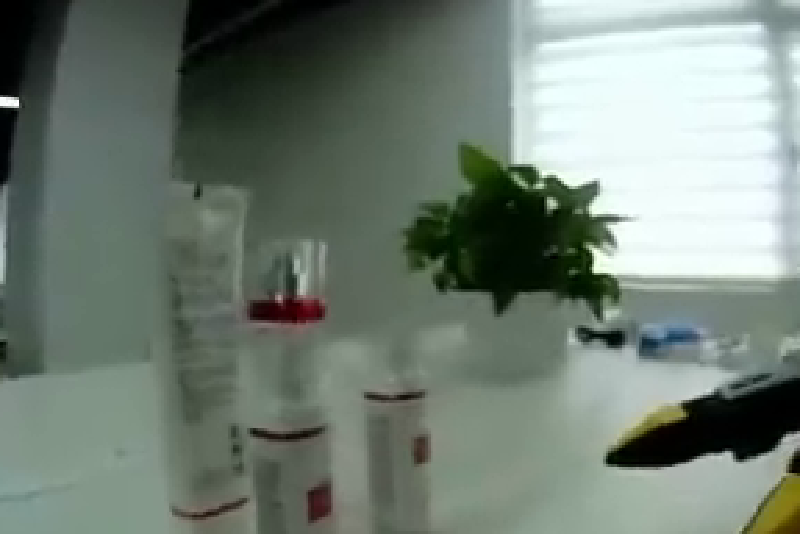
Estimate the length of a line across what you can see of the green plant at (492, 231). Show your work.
Real size ~ 30.8 cm
Edges: (419, 209), (592, 261)
Size in pixels = sqrt((592 - 419)**2 + (261 - 209)**2) = 181 px
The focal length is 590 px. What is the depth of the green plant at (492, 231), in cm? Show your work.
Depth = focal length * real size / size in pixels = 590 * 30.8 / 181 = 100.4 cm
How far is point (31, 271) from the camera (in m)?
2.062
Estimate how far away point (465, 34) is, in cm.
261.6
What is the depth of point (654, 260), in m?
2.296
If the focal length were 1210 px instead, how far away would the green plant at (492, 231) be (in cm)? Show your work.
Depth = focal length * real size / size in pixels = 1210 * 30.8 / 181 = 205.9 cm
